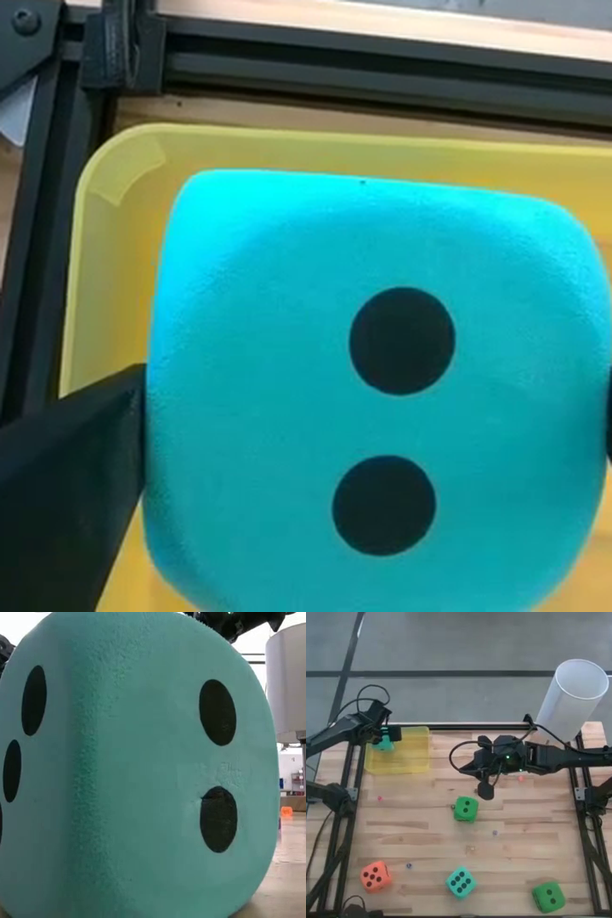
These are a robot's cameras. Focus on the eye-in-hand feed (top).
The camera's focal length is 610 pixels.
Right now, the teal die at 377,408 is 1.4 centimeters from the gripper tips.
